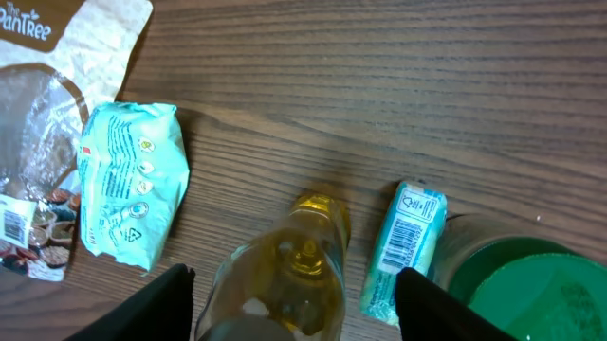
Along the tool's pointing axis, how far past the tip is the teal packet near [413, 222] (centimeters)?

5.8

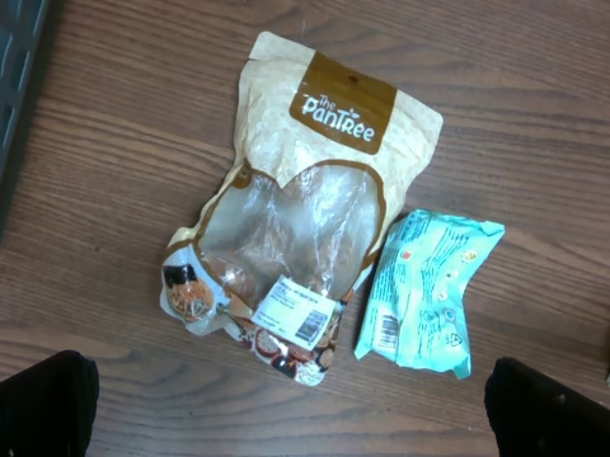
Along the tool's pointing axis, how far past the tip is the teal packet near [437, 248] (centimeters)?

18.2

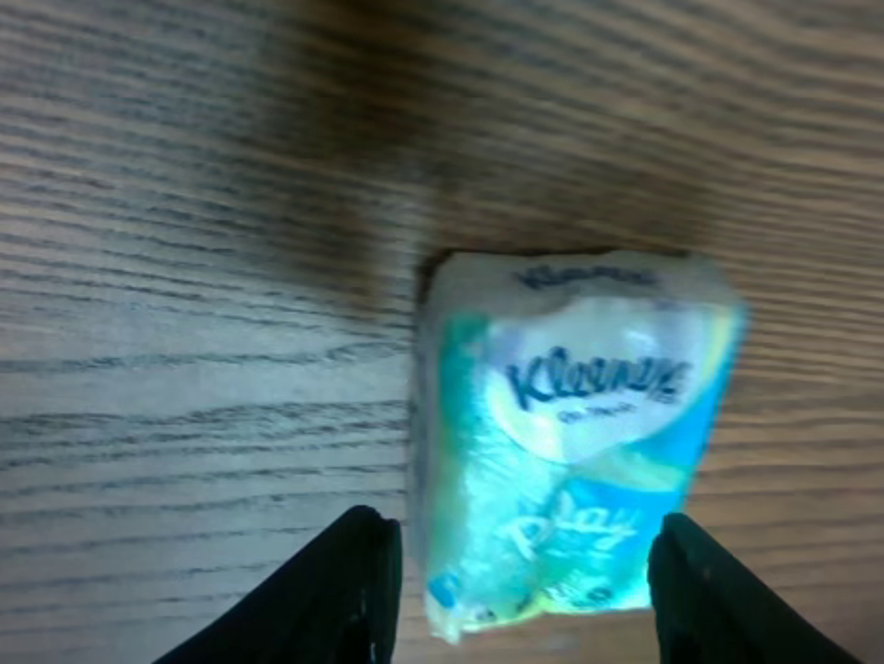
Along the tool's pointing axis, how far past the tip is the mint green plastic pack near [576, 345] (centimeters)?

1.3

